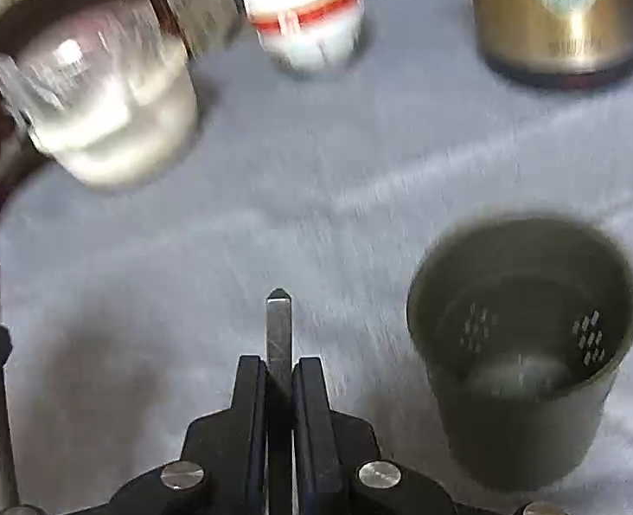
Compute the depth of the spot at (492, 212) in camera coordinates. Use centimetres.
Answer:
around 32.1 centimetres
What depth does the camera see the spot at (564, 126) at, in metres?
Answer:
around 0.352 metres
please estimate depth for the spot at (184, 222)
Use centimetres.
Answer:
around 42.0 centimetres
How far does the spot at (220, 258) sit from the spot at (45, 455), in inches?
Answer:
around 7.3 inches
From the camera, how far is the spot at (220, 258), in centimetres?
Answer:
around 37.5 centimetres
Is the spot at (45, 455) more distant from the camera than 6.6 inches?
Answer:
yes
